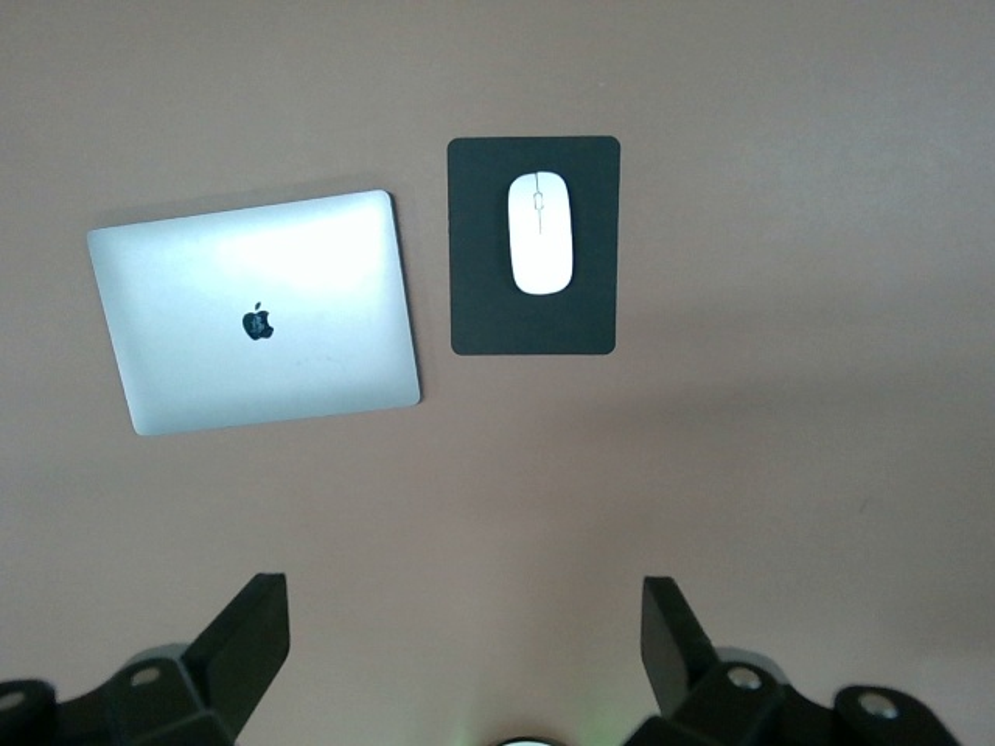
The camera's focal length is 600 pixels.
If arms enter from the left and right edges of the photo and the nearer arm always does the grasp, should the right arm take the silver laptop?
Answer: no
In a left-right mirrored copy of the photo, which side of the silver laptop is the mouse on, left or right?
Answer: left
